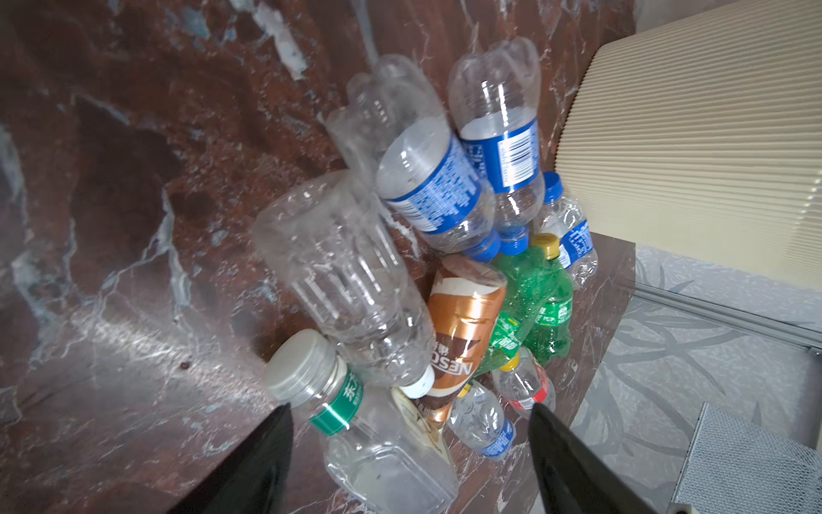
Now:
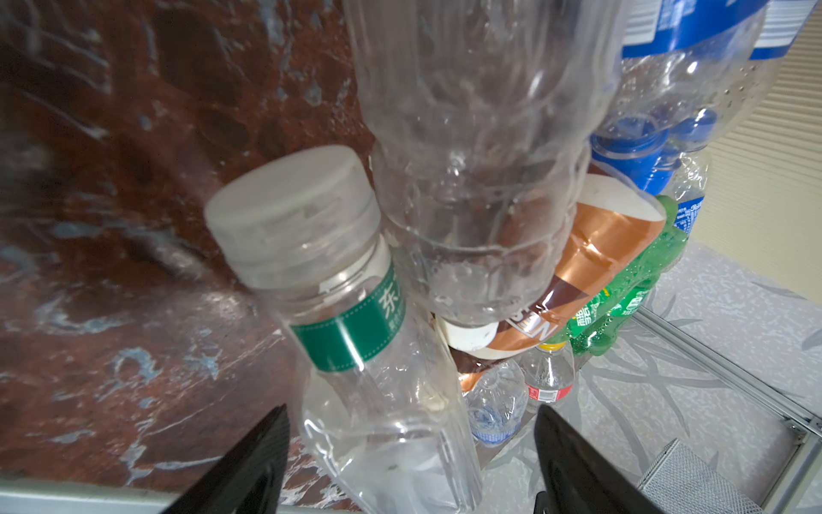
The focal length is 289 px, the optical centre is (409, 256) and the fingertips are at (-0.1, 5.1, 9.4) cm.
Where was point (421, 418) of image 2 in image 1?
[384, 444]
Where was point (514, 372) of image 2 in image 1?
[485, 394]
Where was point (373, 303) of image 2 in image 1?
[342, 395]
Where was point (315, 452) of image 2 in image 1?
[339, 480]
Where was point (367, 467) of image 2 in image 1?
[365, 479]
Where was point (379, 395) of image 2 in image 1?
[358, 438]
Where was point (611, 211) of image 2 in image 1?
[466, 295]
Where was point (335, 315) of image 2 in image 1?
[326, 406]
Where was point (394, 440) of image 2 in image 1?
[373, 459]
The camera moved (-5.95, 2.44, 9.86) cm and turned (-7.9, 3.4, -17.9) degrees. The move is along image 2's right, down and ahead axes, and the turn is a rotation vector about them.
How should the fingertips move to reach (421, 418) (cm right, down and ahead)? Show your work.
Same point in image 1: (384, 444)
Lens distortion: small
Corrected for the turn = (384, 444) rotated by (7.9, -3.4, 17.9) degrees = (322, 376)
Shift in x = 322 - 421 = -99 px
Pixels from centre = 322 - 409 = -87 px
Depth = (focal length * move right - pixels from centre * move ahead) / shift = (289 * (-5.95) - (-87) * 9.86) / (-99) = (-1719.55 - (-857.82)) / (-99) = -861.73 / (-99) = 8.7 cm
Right of the camera ≈ 0.4 cm
Down from the camera ≈ 4.6 cm
From the fingertips = (right, down, depth) - fingertips = (0.4, 4.6, 8.7) - (-0.1, 5.1, 9.4) = (0.5, -0.5, -0.7) cm
Is that point where the fingertips would close? yes
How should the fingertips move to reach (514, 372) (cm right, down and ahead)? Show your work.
Same point in image 1: (485, 394)
Lens distortion: small
Corrected for the turn = (485, 394) rotated by (7.9, -3.4, 17.9) degrees = (427, 360)
Shift in x = 427 - 514 = -87 px
Pixels from centre = 427 - 409 = 18 px
Depth = (focal length * move right - pixels from centre * move ahead) / shift = (289 * (-5.95) - 18 * 9.86) / (-87) = (-1719.55 - 177.48) / (-87) = -1897.03 / (-87) = 21.8 cm
Right of the camera ≈ 7.9 cm
Down from the camera ≈ 8.2 cm
From the fingertips = (right, down, depth) - fingertips = (7.9, 8.2, 21.8) - (-0.1, 5.1, 9.4) = (8.0, 3.1, 12.4) cm
Is that point where the fingertips would close? no
